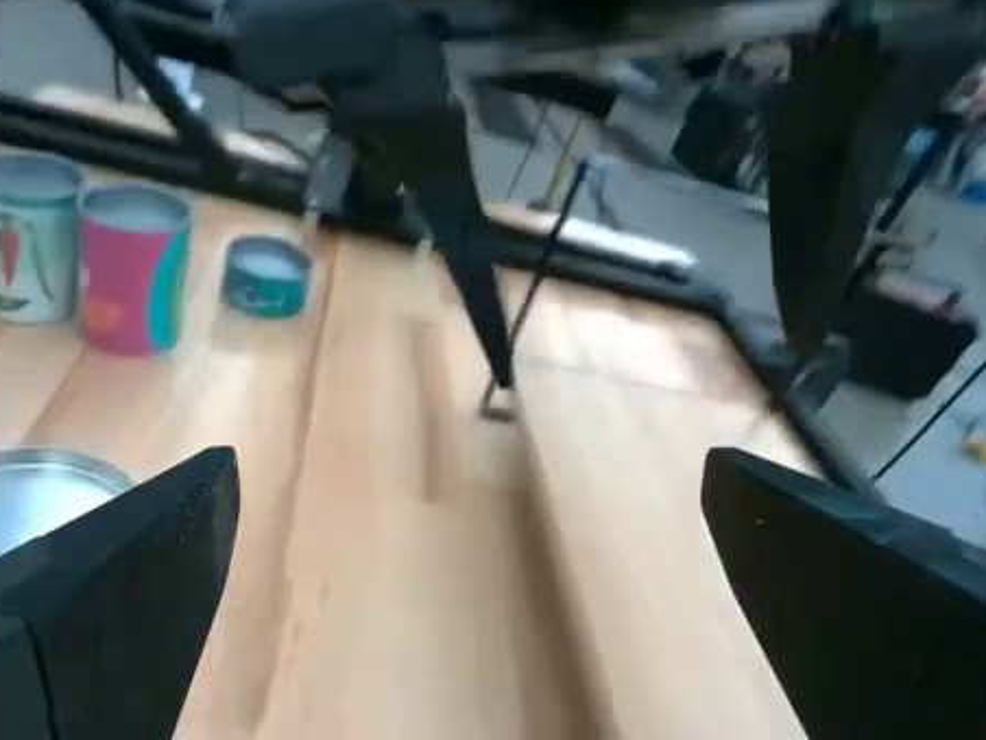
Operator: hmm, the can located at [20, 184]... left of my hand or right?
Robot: Left.
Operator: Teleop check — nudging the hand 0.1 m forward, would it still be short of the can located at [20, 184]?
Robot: Yes.
